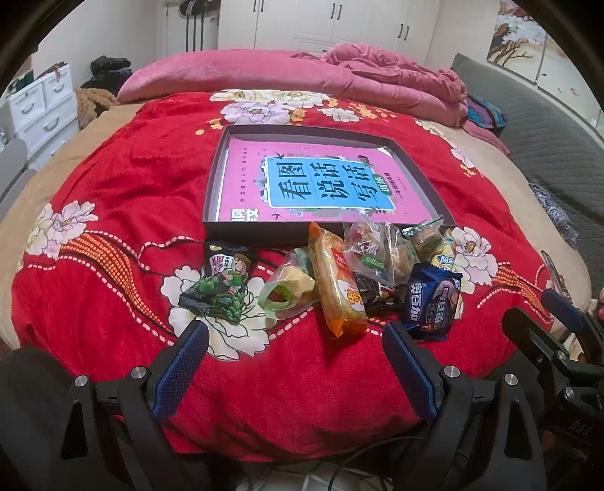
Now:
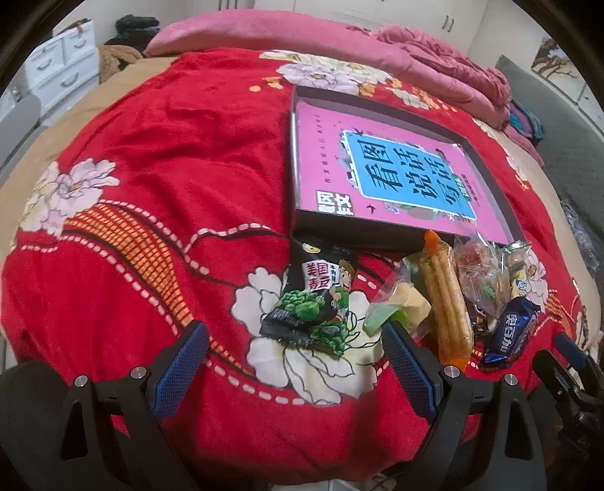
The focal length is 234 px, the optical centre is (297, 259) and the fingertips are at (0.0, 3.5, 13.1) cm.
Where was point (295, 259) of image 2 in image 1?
[206, 257]
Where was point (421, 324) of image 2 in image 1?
[303, 295]
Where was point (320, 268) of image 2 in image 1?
[218, 259]
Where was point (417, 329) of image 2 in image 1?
[300, 300]
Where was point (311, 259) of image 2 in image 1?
[214, 254]
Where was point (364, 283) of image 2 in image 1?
[263, 271]
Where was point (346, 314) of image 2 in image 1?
[239, 290]
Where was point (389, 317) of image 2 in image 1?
[272, 291]
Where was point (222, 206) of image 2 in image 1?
[161, 226]
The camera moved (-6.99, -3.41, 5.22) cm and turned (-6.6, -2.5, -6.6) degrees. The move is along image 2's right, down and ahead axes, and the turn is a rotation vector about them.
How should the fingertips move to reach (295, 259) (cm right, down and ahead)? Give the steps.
In image 1: (206, 257)
Lens distortion: too large to triangulate
Depth by eye ≈ 14.7 cm
Right of the camera = (x − centre x) × depth / focal length = (295 − 297) × 14.7 / 234 = -0.1 cm
Down from the camera = (y − centre y) × depth / focal length = (259 − 259) × 14.7 / 234 = 0.0 cm
Offset = (right, down, depth) − fingertips = (-0.1, 0.0, 14.7) − (0.0, 3.5, 13.1) = (-0.1, -3.5, 1.6) cm
If I closed now, would that point be between the fingertips? no
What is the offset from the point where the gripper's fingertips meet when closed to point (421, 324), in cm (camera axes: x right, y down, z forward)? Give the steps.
In image 1: (303, 295)
Lens distortion: too large to triangulate
Depth by eye ≈ 13.8 cm
Right of the camera ≈ 8.4 cm
Down from the camera ≈ 4.4 cm
Offset = (right, down, depth) − fingertips = (8.4, 4.4, 13.8) − (0.0, 3.5, 13.1) = (8.4, 0.9, 0.7) cm
If I closed now, would that point be between the fingertips? no
